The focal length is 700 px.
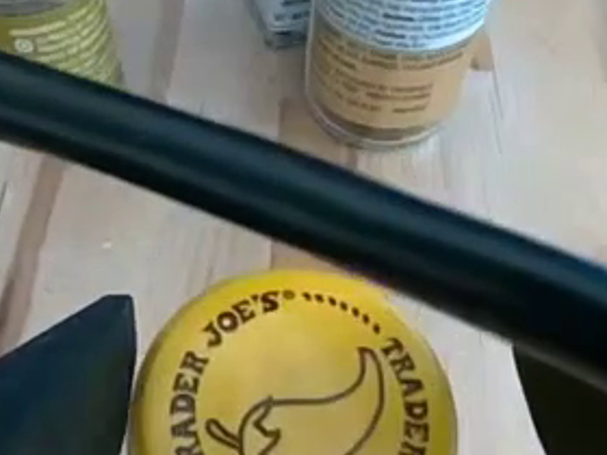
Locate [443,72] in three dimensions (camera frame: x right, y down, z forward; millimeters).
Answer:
(45, -50, 229)

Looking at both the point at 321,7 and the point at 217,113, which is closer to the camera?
the point at 321,7

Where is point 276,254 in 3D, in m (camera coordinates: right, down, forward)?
(-0.009, 0.009, 0.235)

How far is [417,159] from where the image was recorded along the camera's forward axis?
26.2 cm

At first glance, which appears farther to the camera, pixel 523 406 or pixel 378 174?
pixel 378 174

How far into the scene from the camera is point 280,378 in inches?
3.95

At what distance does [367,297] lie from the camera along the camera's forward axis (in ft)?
0.352

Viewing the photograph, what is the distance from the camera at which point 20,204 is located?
239mm

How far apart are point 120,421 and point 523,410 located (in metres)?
0.152

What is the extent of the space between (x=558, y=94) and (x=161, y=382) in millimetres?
233

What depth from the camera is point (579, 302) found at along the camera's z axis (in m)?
0.044

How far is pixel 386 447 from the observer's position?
9.6 centimetres

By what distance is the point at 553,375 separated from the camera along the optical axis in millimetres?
95

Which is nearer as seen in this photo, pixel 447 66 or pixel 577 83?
pixel 447 66

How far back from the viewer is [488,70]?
28.8 cm

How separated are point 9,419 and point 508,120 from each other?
24.2 centimetres

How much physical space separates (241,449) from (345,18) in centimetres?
15.4
